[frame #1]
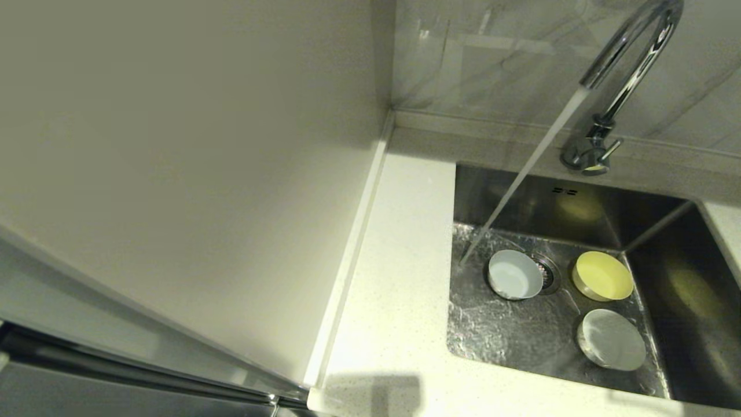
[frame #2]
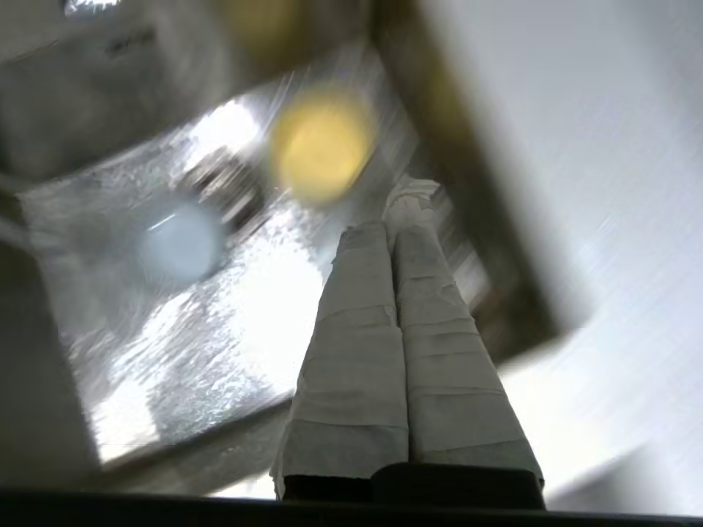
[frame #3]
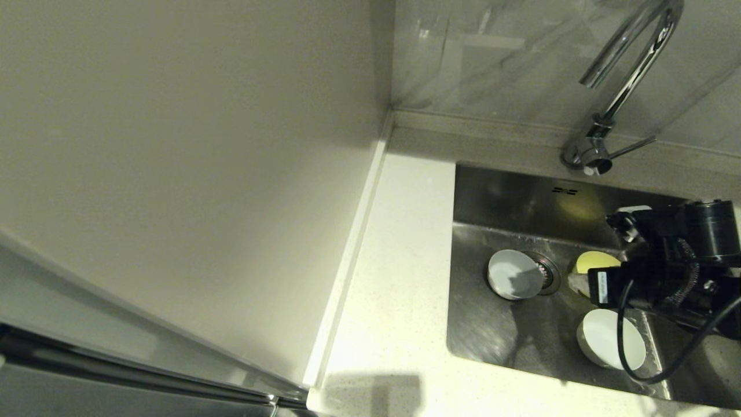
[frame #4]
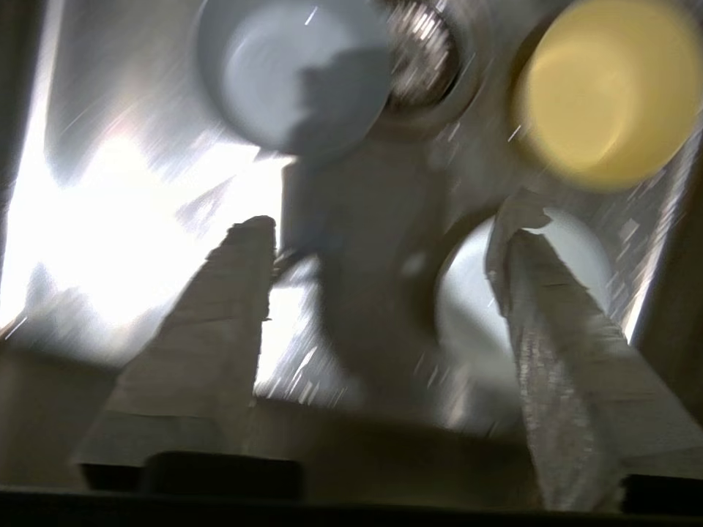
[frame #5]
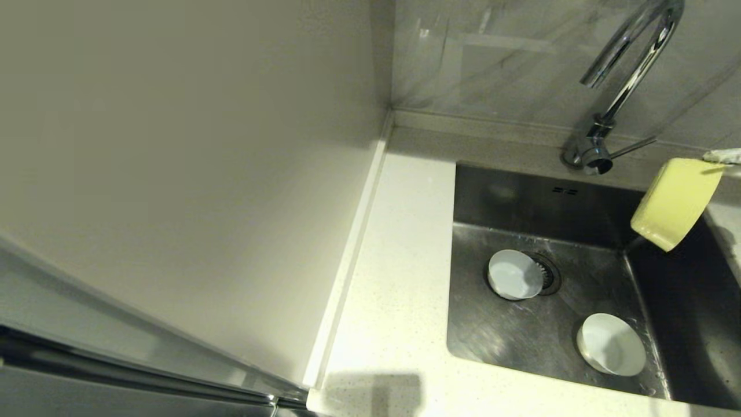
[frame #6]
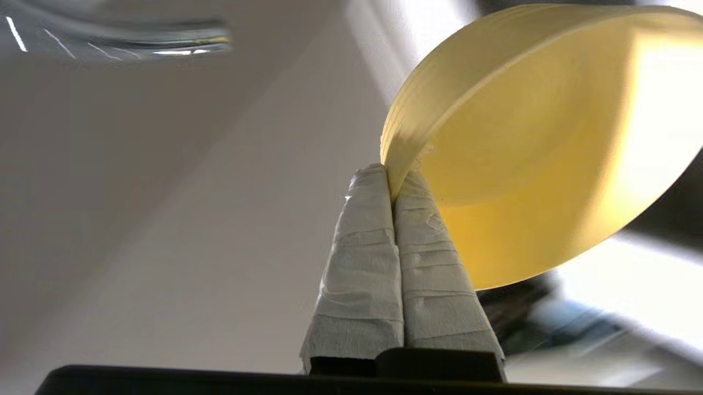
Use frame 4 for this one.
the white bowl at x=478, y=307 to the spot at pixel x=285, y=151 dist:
0.178 m
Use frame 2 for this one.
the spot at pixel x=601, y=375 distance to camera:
0.356 m
